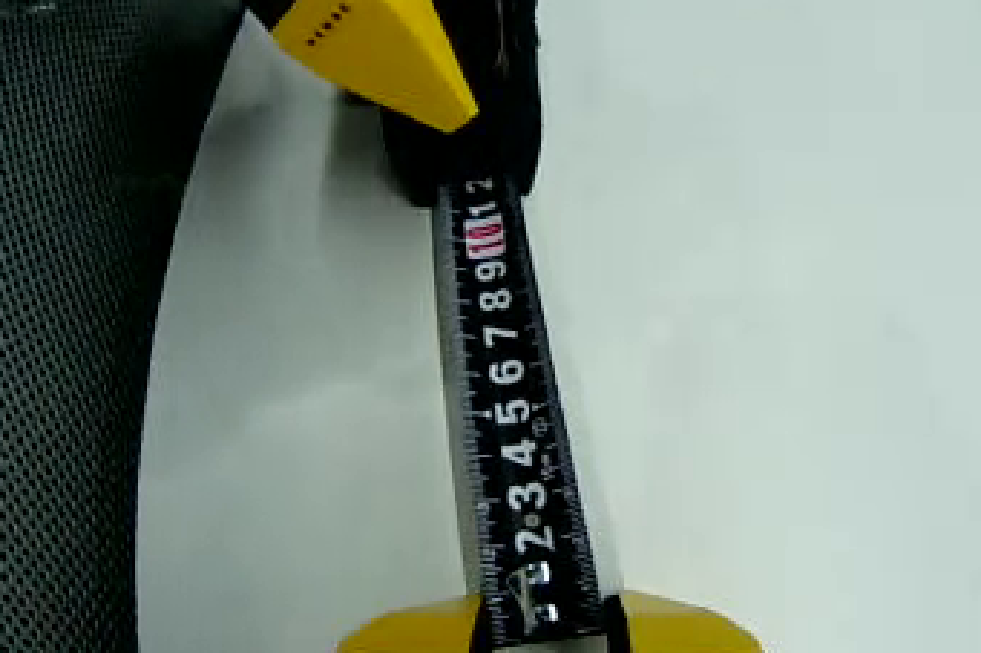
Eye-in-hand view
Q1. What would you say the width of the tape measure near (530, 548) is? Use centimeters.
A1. 2.4

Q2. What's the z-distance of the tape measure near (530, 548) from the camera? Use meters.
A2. 0.119

